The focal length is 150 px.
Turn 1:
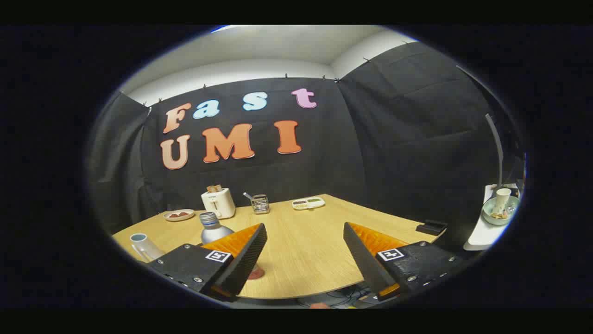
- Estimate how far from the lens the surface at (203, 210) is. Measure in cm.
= 85.2
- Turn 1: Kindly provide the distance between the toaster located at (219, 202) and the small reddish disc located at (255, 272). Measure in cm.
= 54.3
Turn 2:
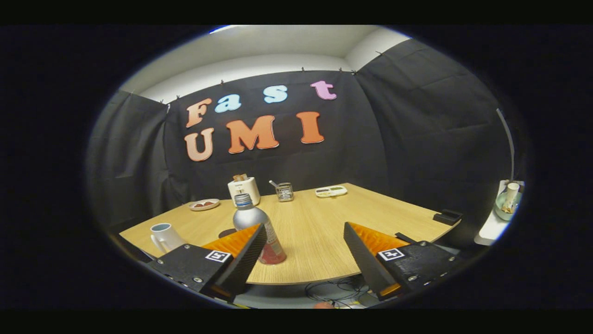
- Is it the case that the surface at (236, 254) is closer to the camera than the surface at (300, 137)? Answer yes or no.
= Yes
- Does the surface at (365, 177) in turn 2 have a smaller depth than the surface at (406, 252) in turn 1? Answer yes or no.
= No
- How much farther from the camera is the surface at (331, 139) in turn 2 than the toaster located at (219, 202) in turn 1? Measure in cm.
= 38.8
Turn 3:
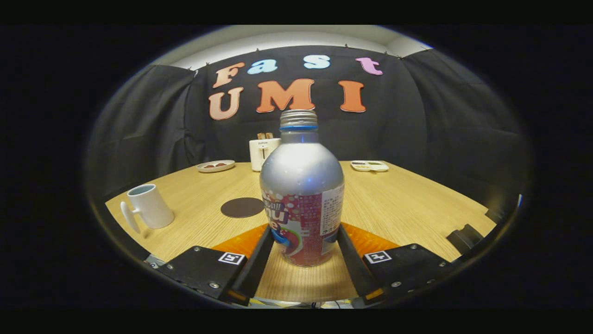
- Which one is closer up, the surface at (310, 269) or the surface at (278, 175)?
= surface at (278, 175)
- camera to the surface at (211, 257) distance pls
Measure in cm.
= 6.3
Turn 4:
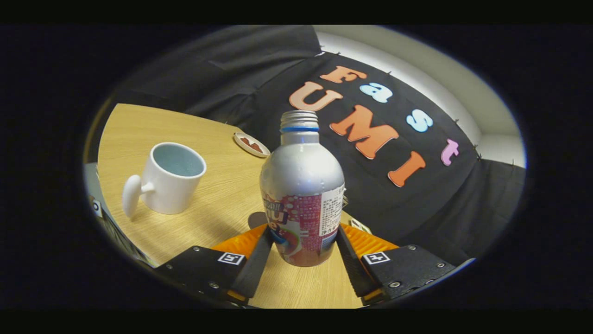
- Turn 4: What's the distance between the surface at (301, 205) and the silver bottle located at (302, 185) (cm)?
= 1.7
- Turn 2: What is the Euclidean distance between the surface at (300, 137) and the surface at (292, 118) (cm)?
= 16.9
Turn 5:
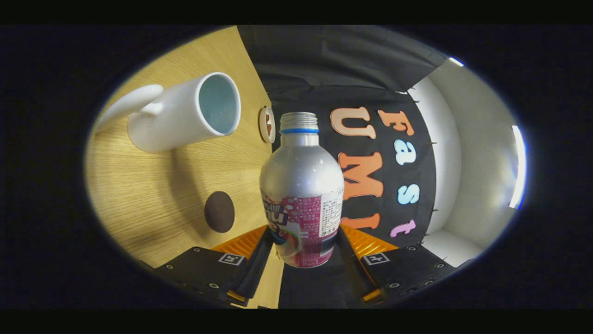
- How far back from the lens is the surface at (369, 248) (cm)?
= 8.7
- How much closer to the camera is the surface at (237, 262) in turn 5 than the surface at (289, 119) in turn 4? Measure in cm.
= 4.1
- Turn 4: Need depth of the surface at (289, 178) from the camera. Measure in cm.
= 9.6
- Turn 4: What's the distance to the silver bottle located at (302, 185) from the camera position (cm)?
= 9.5
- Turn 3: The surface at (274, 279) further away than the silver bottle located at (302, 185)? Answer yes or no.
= Yes
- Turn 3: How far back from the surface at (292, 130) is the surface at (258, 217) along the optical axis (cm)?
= 16.3
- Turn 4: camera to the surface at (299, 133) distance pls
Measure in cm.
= 10.5
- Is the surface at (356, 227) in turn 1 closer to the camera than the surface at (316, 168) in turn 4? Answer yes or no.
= No
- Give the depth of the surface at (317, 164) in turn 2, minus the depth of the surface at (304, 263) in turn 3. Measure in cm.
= 92.6
